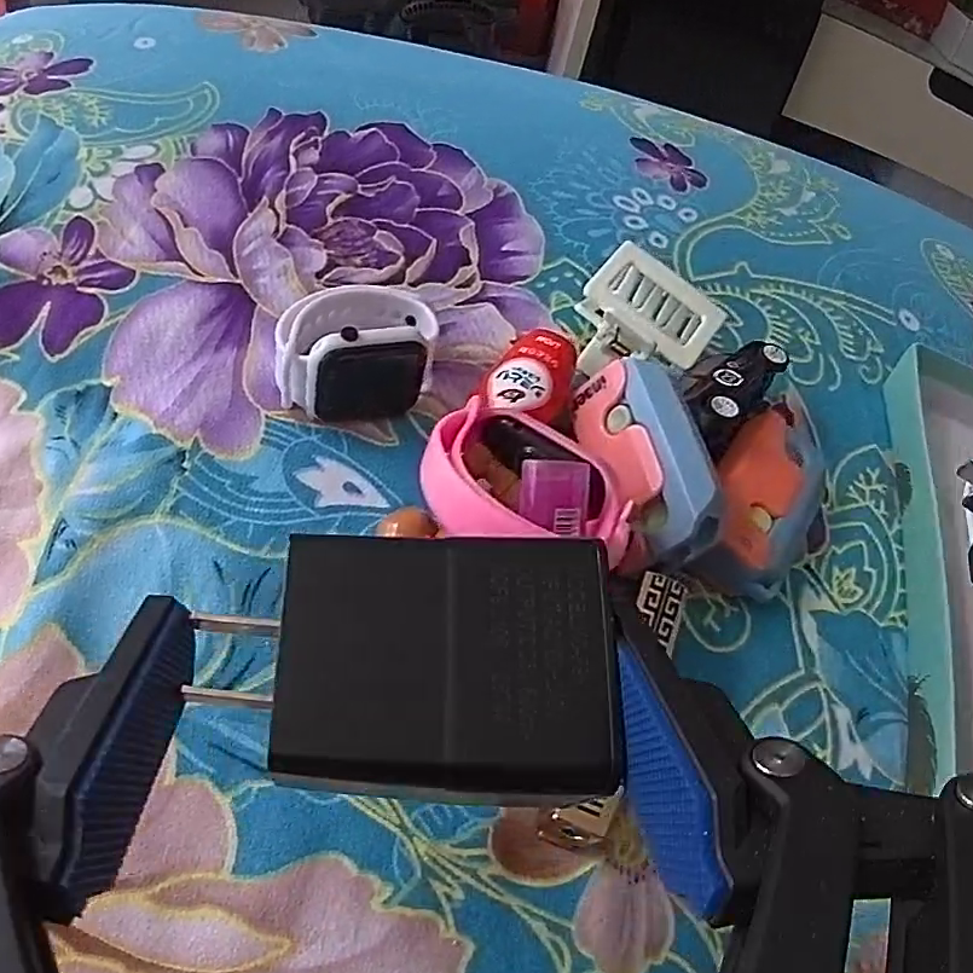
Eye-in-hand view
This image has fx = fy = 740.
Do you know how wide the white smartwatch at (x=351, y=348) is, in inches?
The real-world width of the white smartwatch at (x=351, y=348) is close to 2.0 inches.
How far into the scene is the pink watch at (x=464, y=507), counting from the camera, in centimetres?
From the viewpoint of this photo, the pink watch at (x=464, y=507) is 18.0 centimetres away.
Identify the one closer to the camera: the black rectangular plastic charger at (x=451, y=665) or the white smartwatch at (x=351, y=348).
Depth-wise, of the black rectangular plastic charger at (x=451, y=665) and the white smartwatch at (x=351, y=348), the nearer is the black rectangular plastic charger.
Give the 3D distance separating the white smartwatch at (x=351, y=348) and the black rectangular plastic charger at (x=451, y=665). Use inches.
The Euclidean distance from the white smartwatch at (x=351, y=348) to the black rectangular plastic charger at (x=451, y=665) measures 5.6 inches.
